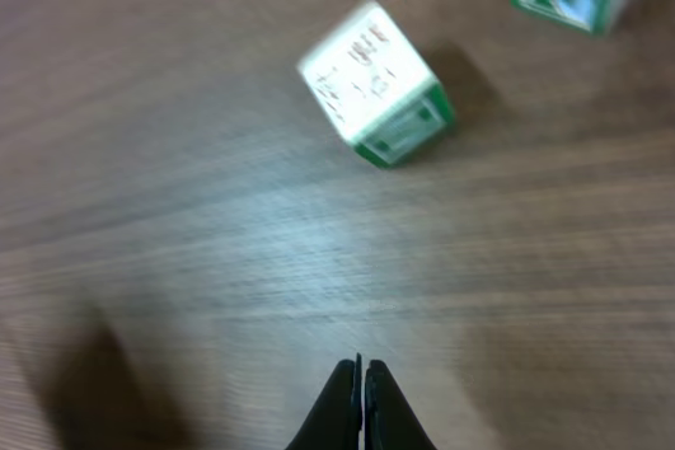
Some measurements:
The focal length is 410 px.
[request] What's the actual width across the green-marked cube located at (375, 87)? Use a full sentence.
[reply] The physical width of the green-marked cube located at (375, 87) comes out to 30 mm.
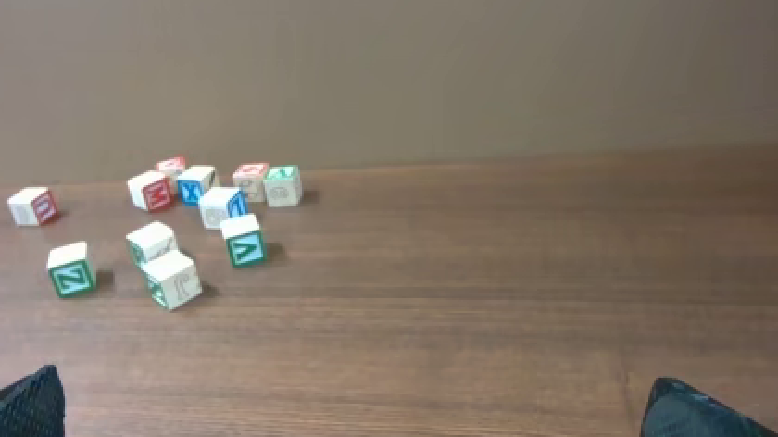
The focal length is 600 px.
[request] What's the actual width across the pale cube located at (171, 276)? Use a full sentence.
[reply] The physical width of the pale cube located at (171, 276) comes out to 37 mm.
